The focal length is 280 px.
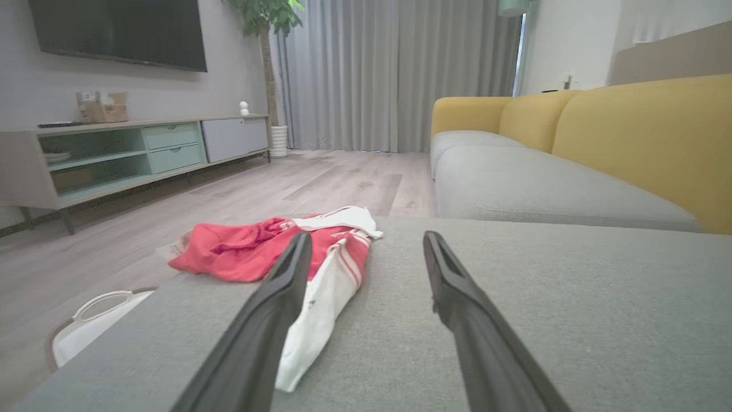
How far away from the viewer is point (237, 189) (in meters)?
2.045

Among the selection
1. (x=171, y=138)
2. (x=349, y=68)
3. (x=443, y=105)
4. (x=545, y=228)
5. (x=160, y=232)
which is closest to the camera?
(x=545, y=228)

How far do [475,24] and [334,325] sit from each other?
389.3 cm

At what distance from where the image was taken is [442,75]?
11.000ft

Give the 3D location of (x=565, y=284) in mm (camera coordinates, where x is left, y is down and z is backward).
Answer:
(-214, 70, -295)

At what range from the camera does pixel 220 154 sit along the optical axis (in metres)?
2.244

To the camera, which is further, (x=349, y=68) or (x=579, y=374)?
(x=349, y=68)

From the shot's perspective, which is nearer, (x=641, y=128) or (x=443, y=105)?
(x=641, y=128)

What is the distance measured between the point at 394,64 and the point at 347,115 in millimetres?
850

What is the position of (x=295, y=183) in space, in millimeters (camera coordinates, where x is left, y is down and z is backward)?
(553, -277, -2194)

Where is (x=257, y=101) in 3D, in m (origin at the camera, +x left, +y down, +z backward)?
(1.271, -1.377, -3.256)

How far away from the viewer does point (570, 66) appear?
1.965 m

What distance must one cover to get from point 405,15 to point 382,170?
2.039 metres

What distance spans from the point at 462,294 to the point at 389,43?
3894 mm

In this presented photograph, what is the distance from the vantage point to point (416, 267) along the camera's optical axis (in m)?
0.334

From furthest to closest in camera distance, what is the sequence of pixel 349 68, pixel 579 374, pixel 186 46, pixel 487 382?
pixel 349 68 > pixel 186 46 > pixel 579 374 > pixel 487 382

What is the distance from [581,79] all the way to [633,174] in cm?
131.3

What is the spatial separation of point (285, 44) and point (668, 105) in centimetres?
388.3

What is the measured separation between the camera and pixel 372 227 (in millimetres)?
430

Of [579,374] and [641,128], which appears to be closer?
[579,374]

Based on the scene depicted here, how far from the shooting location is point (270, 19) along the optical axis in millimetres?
2798

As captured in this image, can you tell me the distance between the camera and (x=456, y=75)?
3.326 m

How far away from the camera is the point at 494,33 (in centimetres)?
310.8
